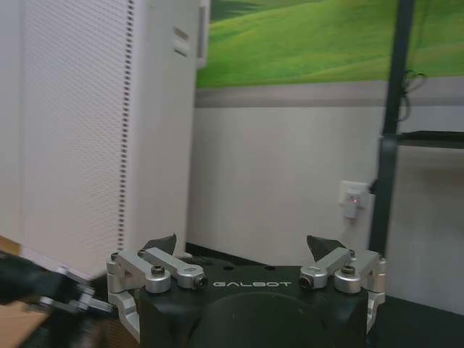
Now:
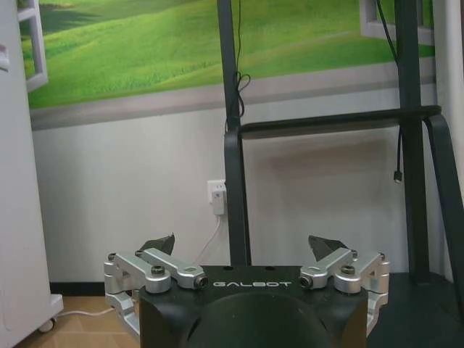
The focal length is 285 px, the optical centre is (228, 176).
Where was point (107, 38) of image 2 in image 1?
[265, 27]
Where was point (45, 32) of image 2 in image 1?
[211, 21]
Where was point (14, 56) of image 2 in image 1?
[192, 42]
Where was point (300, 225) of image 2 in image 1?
[446, 251]
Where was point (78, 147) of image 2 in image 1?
[221, 128]
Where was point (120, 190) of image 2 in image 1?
[252, 173]
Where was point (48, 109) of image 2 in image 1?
[202, 90]
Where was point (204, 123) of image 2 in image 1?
[351, 120]
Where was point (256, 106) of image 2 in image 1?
[417, 108]
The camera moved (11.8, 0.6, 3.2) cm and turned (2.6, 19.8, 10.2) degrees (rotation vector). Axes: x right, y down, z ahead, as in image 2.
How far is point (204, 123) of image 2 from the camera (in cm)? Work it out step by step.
Same point in image 1: (351, 120)
Lens distortion: small
With the camera's turn undone = (351, 120) rotated by (-2.6, -19.8, -10.2) degrees = (236, 126)
Parallax in x = 236 - 204 = 32 px
Pixels from centre = 236 - 228 = 8 px
Depth = (focal length × move right - pixels from centre × move ahead) / parallax = (285 × 11.8 - 8 × 3.2) / 32 = (3363 - 25.6) / 32 = 3337.4 / 32 = 104.3 cm
